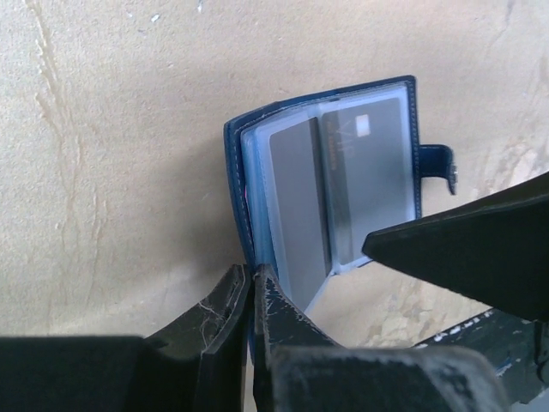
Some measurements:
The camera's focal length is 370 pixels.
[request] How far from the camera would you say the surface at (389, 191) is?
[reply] Approx. 21.5 centimetres.
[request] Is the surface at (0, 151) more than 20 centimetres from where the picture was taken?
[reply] No.
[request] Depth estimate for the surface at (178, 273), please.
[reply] Approx. 17.4 centimetres.
